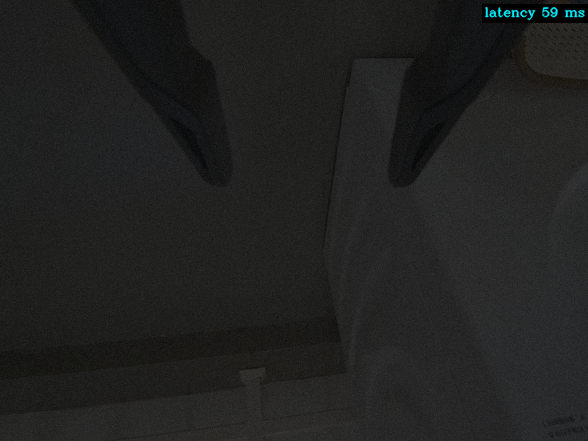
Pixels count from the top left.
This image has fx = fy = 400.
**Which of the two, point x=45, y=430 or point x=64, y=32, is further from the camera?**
Point x=45, y=430 is the more distant one.

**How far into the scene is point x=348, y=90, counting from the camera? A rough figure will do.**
Looks like 21 in.

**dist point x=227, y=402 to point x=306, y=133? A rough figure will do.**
33 in or so.

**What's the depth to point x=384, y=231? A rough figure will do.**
16 in from the camera.

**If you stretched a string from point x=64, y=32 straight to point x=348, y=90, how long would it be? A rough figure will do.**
Looks like 13 in.

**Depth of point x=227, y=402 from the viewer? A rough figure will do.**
Point x=227, y=402 sits about 43 in away.

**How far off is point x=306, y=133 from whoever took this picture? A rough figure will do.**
Maybe 24 in.

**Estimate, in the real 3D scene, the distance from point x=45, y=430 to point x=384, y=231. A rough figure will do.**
Looks like 44 in.

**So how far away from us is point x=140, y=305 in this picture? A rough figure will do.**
The camera is 34 in from point x=140, y=305.

